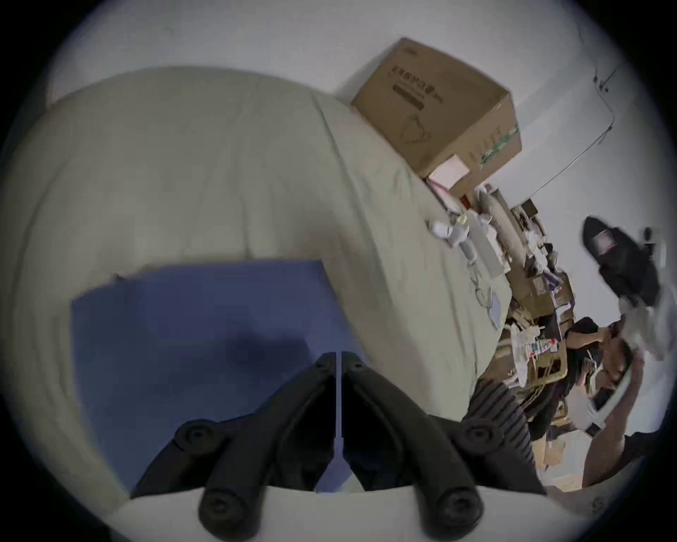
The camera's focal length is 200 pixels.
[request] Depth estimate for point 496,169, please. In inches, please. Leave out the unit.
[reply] 28.7
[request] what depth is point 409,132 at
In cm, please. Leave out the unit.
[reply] 61.8
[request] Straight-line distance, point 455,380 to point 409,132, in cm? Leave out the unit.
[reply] 80.2
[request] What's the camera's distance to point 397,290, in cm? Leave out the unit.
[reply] 26.4
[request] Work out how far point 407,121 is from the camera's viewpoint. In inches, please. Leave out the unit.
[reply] 24.1
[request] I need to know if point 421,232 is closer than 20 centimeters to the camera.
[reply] no
